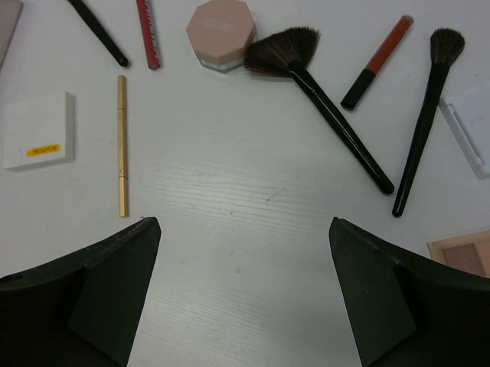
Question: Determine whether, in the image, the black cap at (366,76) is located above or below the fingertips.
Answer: In the image, the black cap at (366,76) is above the fingertips.

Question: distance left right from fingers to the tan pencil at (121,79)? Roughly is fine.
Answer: 13 cm to the left or so.

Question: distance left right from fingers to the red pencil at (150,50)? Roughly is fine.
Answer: 10 cm to the left or so.

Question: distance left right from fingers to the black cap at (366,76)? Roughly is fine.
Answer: 11 cm to the right or so.

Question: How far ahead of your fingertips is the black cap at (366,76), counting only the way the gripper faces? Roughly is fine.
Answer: 17 cm more.

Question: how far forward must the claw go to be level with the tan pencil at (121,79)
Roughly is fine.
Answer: Still 21 cm.

